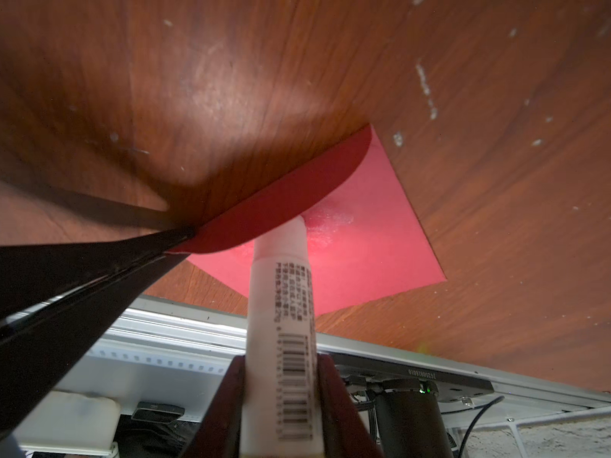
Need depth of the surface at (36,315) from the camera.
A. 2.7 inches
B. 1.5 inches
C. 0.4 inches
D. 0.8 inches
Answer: A
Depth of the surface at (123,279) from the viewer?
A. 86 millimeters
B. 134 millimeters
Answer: A
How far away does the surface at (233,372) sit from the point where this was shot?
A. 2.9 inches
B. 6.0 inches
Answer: A
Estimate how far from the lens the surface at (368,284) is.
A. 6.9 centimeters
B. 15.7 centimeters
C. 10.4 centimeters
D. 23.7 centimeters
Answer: B
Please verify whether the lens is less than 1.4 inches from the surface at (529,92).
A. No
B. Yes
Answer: A
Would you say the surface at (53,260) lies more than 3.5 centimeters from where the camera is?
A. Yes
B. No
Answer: A
